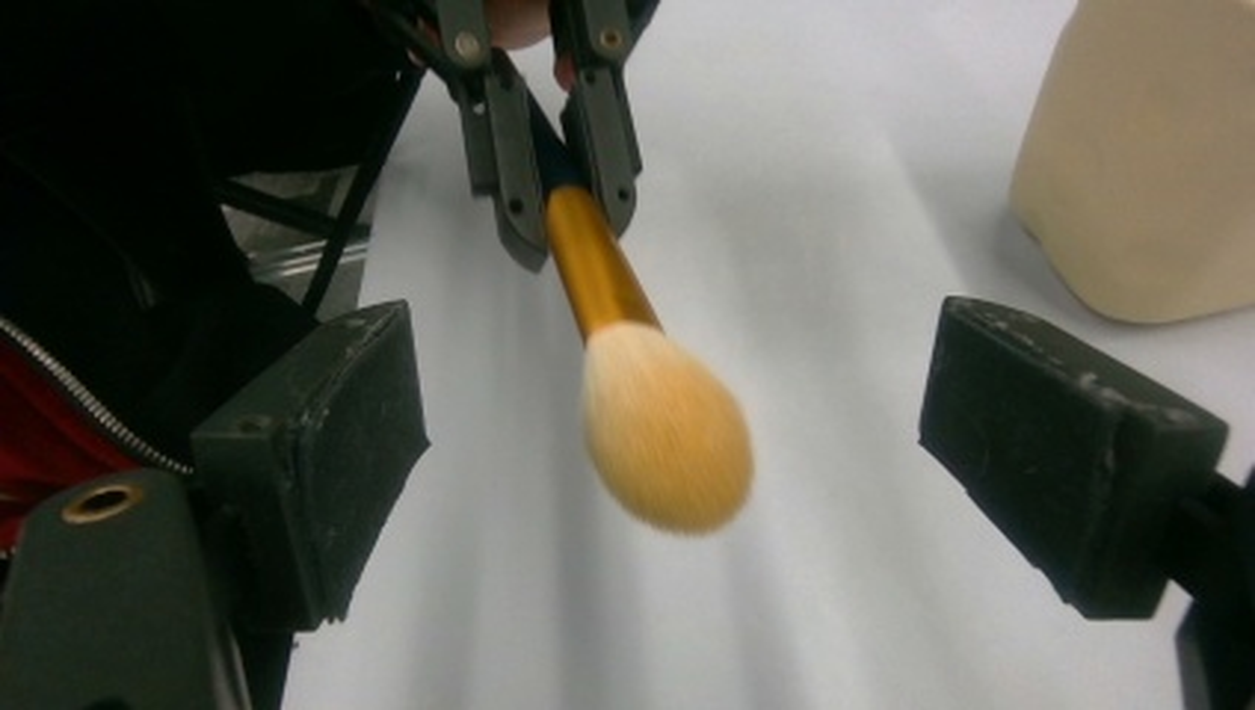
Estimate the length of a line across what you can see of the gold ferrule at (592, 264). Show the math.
True size ≈ 1.2 cm
Endpoints: (564, 279), (620, 251)
Size in the image = √((620 - 564)² + (279 - 251)²) = 63 px
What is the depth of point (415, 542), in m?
0.225
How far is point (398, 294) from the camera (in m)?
0.300
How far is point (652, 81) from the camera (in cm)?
36.2
